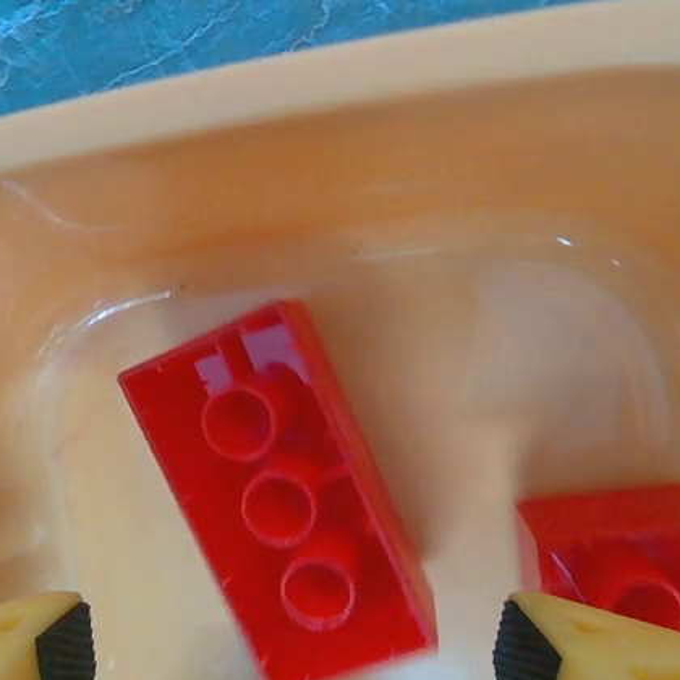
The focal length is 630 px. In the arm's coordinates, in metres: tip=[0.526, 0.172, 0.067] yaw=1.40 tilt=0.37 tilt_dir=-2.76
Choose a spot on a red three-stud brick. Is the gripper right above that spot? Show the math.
Red three-stud brick: pixel (285, 494)
Spot straight below the gripper: (308, 584)
Gap right in the picture ≈ -0.005 m
Gap up in the picture ≈ 0.014 m
Picture right, in the arm's axes = (cos(yaw), sin(yaw)) = (cos(1.40), sin(1.40)) = (0.170, 0.985)
Picture up, in the arm's axes = (-sin(yaw), cos(yaw)) = (-0.985, 0.170)
Move = gap right · picture right + gap up · picture up = -0.005 · (0.170, 0.985) + 0.014 · (-0.985, 0.170) = (-0.015, -0.003) m
New position = tip + move = (0.526, 0.172) + (-0.015, -0.003) = (0.511, 0.169) m
Length of the move = √((-0.015)² + (-0.003)²) = 0.015 m
Lined up (within 0.02 m)? 0.015 < 0.02, so yes
